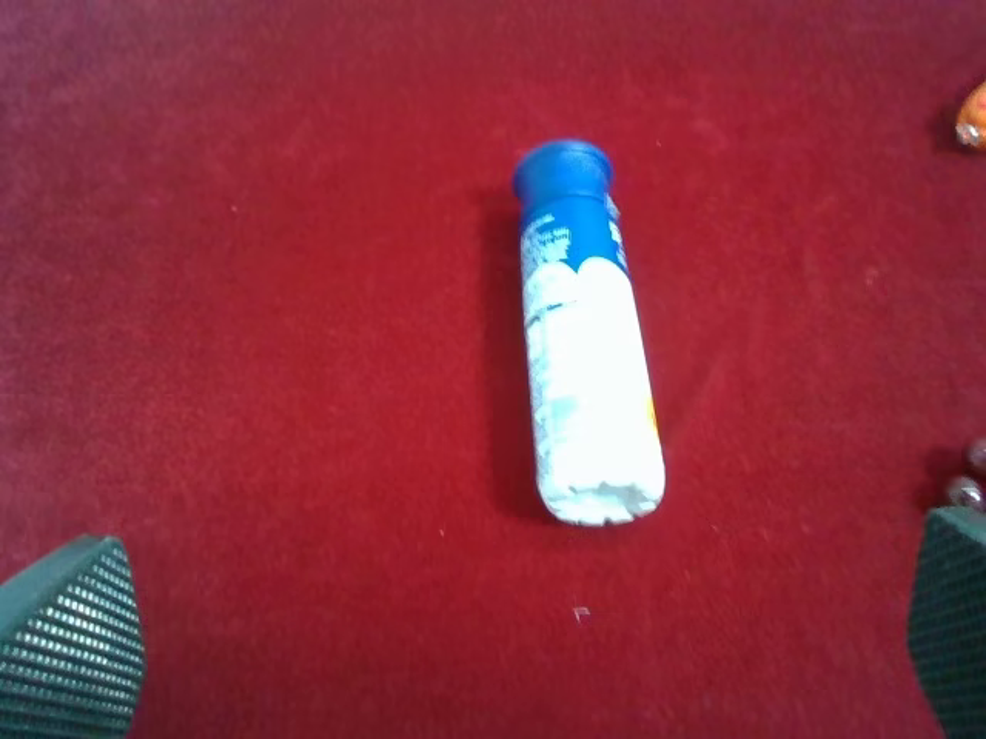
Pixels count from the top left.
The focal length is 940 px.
Operator: Grasp planning: width of the bottle located at x=601, y=462? Use a full sentence.
Robot: To fit around the bottle located at x=601, y=462, the fingers should spread 1.9 inches.
Operator: How far does the bottle located at x=601, y=462 lie from the point of view of this shot? Use a full sentence.
Robot: The depth at the bottle located at x=601, y=462 is 14.0 inches.
